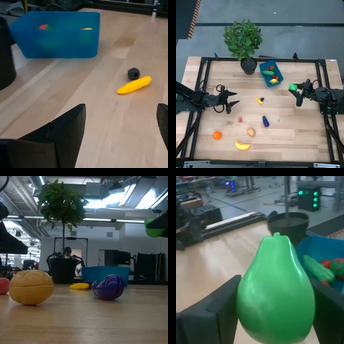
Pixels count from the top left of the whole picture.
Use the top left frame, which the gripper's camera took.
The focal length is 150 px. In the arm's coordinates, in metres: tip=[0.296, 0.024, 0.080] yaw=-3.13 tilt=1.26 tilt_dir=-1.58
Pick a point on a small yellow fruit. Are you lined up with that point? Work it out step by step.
Small yellow fruit: at (134, 85)
Where the gripper would land if it went straight down: (109, 167)
Error right in the image: about 0.042 m
Error up in the image: about 0.123 m
Image right, in the arm's axes = (cos(yaw), sin(yaw)) = (cos(-3.13), sin(-3.13)) = (-1.000, -0.012)
Image up, in the arm's axes = (-sin(yaw), cos(yaw)) = (0.012, -1.000)
Move = error right * image right + error up * image up = 0.042 * (-1.000, -0.012) + 0.123 * (0.012, -1.000) = (-0.041, -0.124) m
Target = tip + move = (0.296, 0.024) + (-0.041, -0.124) = (0.255, -0.100) m
Length of the move = sqrt((-0.041)^2 + (-0.124)^2) = 0.131 m
Lined up (within 0.02 m)? 0.131 >= 0.02, so no
